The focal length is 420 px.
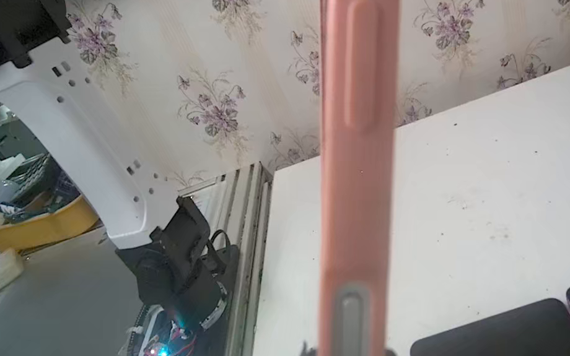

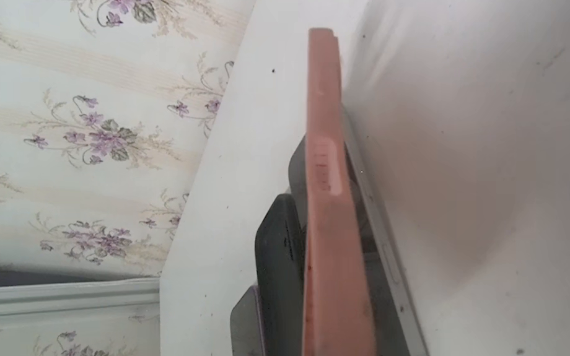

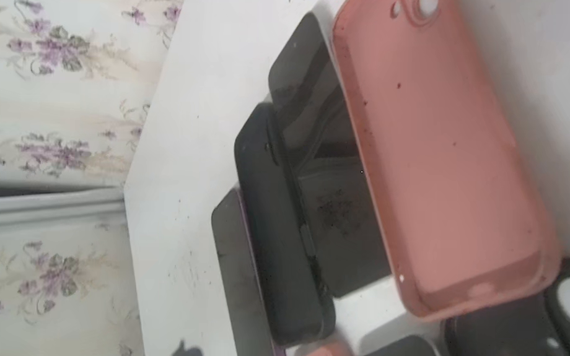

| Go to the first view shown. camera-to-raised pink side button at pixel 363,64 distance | 53 millimetres |
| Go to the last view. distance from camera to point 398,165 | 194 millimetres |
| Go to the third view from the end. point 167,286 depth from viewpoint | 486 millimetres |
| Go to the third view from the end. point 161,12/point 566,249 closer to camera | Point 566,249 |
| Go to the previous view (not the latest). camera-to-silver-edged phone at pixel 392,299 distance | 179 millimetres |
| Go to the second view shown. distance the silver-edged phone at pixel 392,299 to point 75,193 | 588 millimetres |
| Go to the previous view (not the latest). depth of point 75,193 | 657 millimetres |
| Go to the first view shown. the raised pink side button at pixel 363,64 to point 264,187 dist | 708 millimetres |
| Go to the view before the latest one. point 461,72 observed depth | 155 millimetres |
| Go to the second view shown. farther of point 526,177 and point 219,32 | Point 219,32 |
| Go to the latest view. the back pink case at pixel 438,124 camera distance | 173 millimetres |
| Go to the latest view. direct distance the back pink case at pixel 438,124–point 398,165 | 29 millimetres |
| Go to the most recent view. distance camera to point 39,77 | 585 millimetres |
